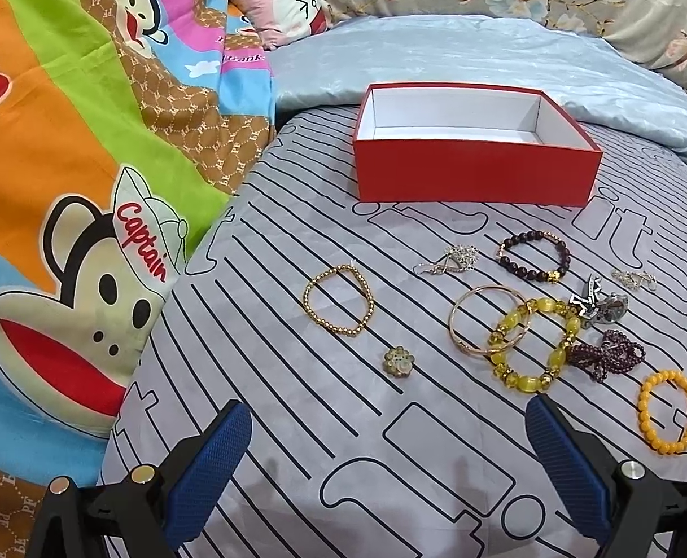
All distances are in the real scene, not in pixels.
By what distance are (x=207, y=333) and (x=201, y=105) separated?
0.356 metres

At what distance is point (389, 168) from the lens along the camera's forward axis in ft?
0.946

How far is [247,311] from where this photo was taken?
0.253 m

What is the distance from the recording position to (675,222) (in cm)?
25.0

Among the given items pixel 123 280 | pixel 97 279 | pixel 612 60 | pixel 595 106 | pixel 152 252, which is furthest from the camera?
pixel 612 60

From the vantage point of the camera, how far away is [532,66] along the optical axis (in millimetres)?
529

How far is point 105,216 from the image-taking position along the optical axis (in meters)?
0.231

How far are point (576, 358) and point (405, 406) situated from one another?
116 millimetres

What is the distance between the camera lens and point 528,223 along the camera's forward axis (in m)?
0.272

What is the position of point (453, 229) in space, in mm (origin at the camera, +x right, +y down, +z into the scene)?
(91, -42, 279)

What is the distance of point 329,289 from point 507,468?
0.560ft

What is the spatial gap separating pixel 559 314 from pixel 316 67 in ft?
1.960

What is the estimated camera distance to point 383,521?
146 millimetres

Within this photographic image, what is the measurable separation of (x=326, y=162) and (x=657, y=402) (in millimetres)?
388

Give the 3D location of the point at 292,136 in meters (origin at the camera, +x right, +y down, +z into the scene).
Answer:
(-0.073, -0.195, 0.447)

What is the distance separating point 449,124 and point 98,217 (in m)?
0.411

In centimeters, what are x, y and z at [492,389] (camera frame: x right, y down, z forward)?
(8.8, 6.6, 18.6)

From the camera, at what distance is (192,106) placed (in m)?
0.411

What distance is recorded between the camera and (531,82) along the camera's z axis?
0.452 m

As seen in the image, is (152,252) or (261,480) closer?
(261,480)

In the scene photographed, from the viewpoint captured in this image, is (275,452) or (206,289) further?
(206,289)

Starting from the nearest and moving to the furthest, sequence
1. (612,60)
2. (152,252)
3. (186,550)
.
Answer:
(186,550)
(152,252)
(612,60)

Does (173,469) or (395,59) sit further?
(395,59)
